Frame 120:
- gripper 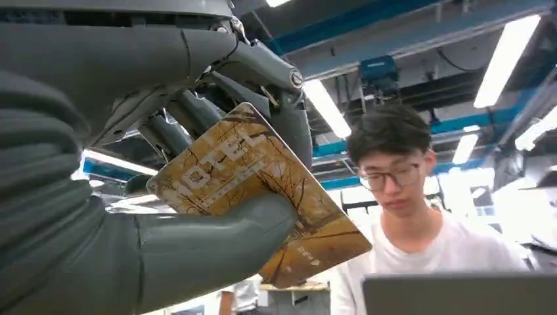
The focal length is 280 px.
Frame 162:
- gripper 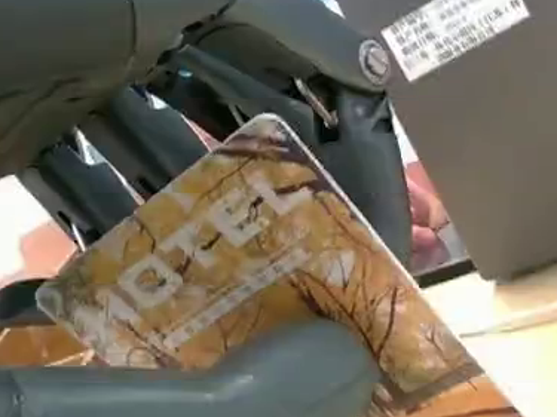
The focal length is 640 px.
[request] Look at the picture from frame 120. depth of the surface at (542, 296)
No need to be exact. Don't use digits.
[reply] sixteen centimetres
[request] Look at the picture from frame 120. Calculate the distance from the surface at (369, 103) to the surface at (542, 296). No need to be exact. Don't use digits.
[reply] two hundred eleven centimetres
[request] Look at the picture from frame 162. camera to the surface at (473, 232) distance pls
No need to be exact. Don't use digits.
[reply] thirty centimetres
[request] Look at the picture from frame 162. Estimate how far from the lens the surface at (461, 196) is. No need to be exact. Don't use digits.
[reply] thirty centimetres
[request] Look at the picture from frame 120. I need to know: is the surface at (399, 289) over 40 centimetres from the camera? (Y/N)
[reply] N
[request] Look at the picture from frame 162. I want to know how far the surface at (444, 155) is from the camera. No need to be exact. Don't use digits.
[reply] twenty-nine centimetres
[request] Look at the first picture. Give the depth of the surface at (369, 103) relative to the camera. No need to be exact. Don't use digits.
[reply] two hundred fourteen centimetres
